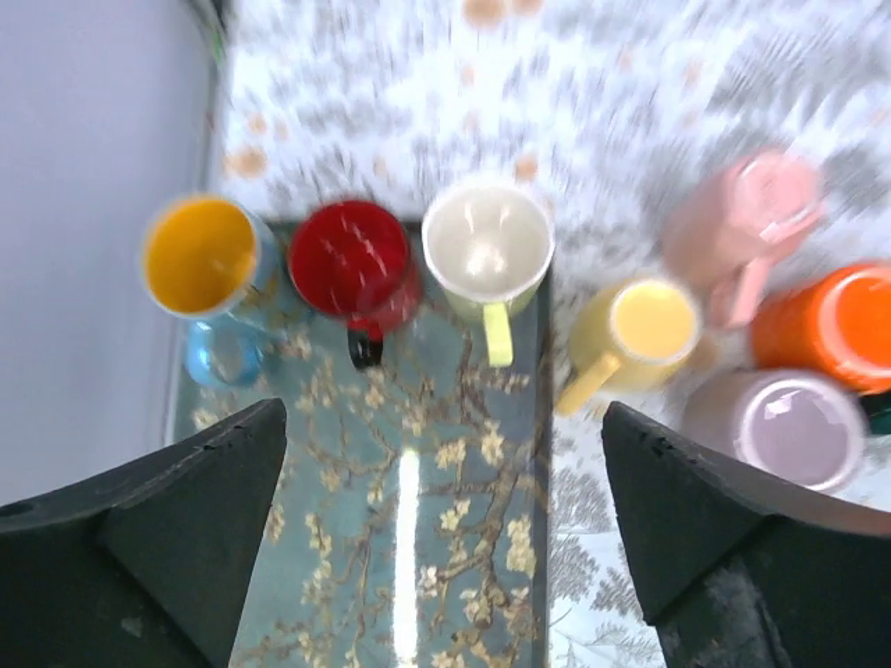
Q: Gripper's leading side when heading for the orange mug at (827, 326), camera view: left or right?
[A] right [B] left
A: [A]
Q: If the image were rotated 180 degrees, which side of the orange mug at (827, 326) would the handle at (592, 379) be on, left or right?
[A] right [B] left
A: [A]
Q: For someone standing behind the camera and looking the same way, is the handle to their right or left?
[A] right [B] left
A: [A]
